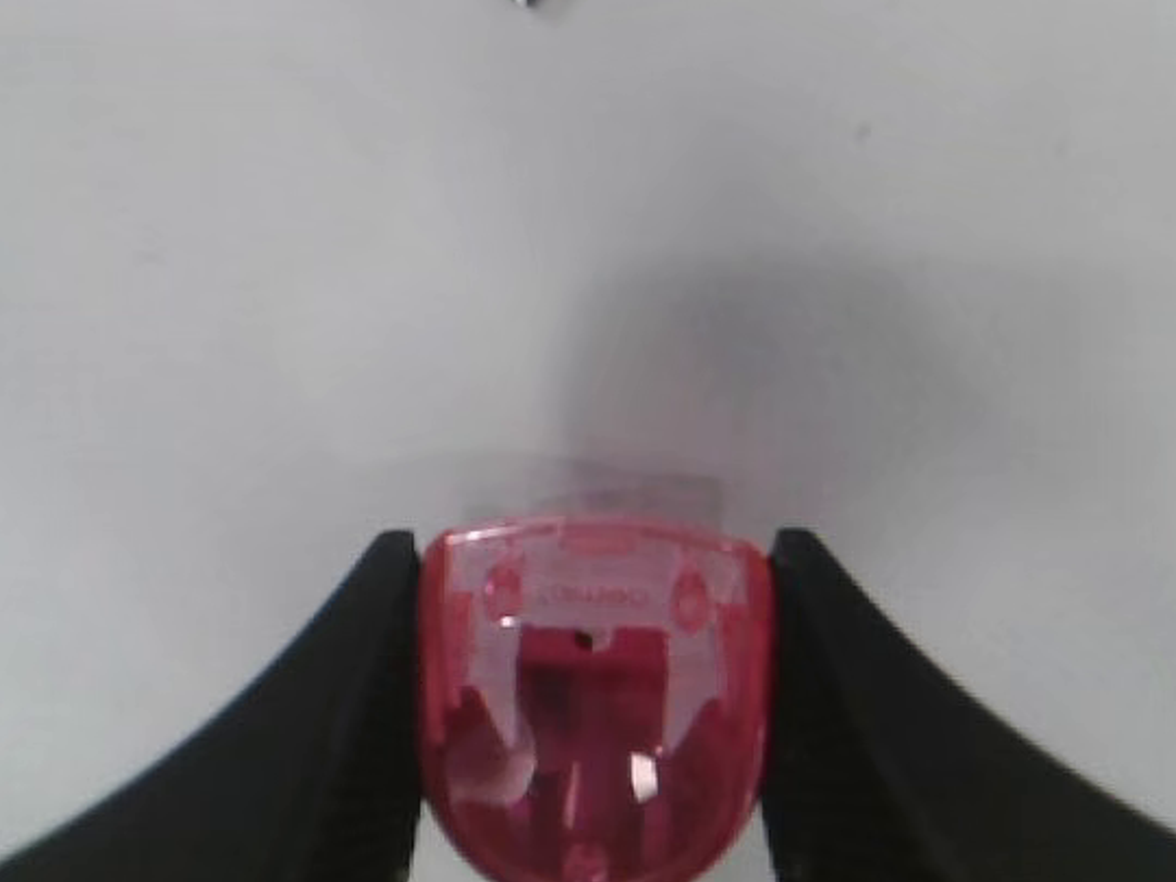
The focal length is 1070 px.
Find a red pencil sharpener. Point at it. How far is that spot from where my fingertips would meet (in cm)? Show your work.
Where the fingertips would meet: pixel (586, 559), depth ≈ 12.1 cm
Red pencil sharpener: pixel (593, 691), depth ≈ 9.9 cm
Ahead = object depth - fingertip depth = 9.9 - 12.1 = -2.2 cm
Right of the fingertips ≈ 0.1 cm
Down from the fingertips ≈ 0.8 cm
Straight-line distance = sqrt(ahead^2 + right^2 + down^2) = sqrt((-2.2)^2 + 0.1^2 + 0.8^2) = 2.3 cm
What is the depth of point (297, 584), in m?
0.149
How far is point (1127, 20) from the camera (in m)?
0.119
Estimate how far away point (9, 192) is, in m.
0.134
